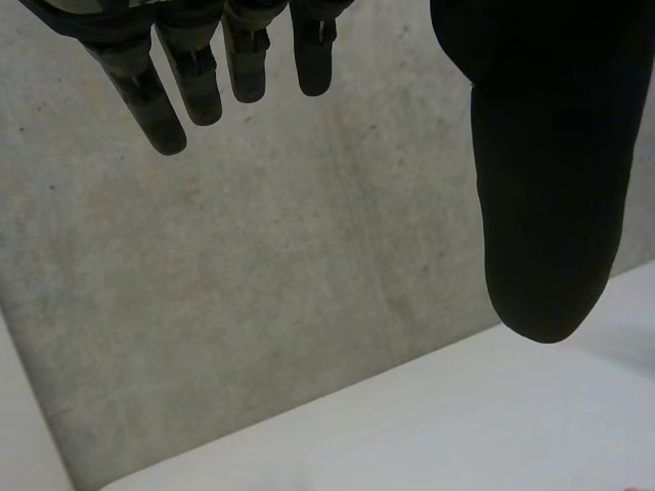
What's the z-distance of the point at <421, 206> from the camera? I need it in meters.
0.736 meters.
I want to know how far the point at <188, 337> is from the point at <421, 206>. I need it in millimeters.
464 millimeters.
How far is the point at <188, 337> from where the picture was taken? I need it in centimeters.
65.8 centimeters.
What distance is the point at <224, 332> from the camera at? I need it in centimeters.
67.0 centimeters.
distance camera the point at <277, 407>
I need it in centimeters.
69.4 centimeters.
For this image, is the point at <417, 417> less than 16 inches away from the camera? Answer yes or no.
No.
